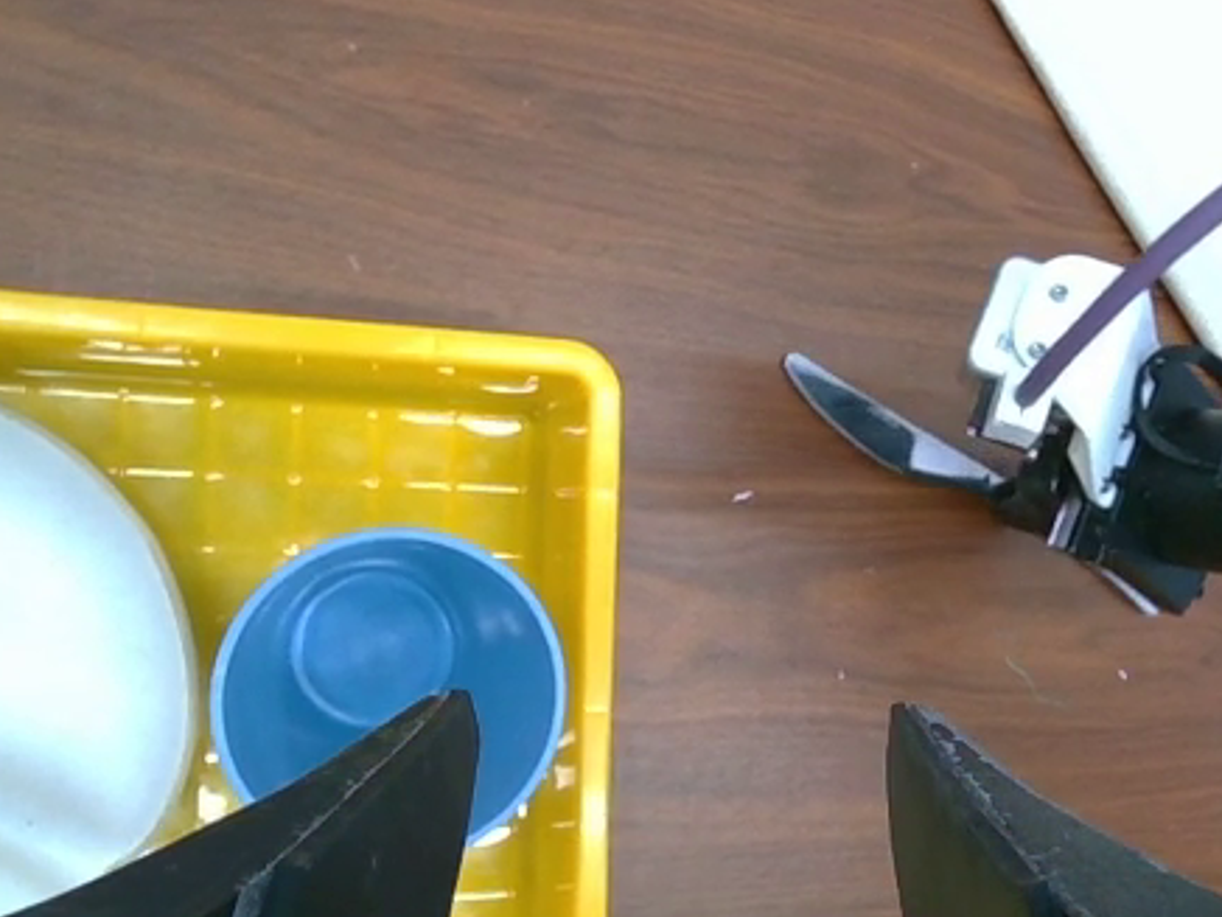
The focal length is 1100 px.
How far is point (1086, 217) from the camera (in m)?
0.52
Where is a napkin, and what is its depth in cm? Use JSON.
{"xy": [1178, 68], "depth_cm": 53.5}
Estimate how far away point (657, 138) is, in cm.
43.9
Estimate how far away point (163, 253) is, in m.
0.37
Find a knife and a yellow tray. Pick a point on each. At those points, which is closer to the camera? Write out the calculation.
Knife: pixel (884, 436), depth ≈ 45.3 cm
Yellow tray: pixel (262, 436), depth ≈ 38.3 cm
Depths: 38.3 < 45.3
Answer: yellow tray
